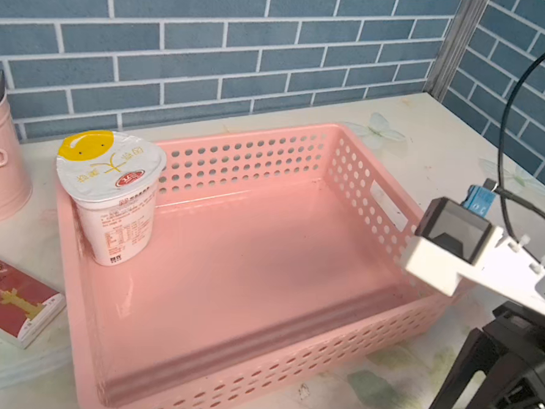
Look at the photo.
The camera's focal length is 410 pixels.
Input: Hey, how wide's the taller yellow-topped yogurt (centimeters)?
Output: 7.9 centimeters
Input: From the camera, how far is the taller yellow-topped yogurt (centimeters)?
Output: 34.2 centimeters
